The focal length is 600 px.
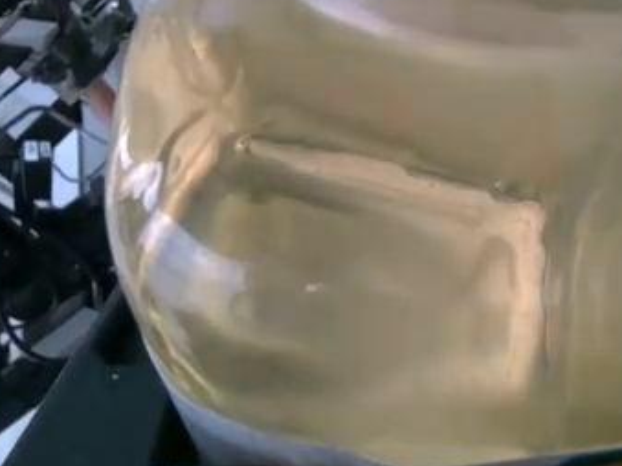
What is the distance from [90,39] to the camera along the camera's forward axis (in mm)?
1321

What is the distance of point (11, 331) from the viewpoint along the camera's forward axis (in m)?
0.568

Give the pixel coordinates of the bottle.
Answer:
[474, 197]

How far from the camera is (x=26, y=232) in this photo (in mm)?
540

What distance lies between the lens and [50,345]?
1.926 ft

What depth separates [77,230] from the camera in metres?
0.555

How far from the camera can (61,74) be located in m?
1.331

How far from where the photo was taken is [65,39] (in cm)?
128.8
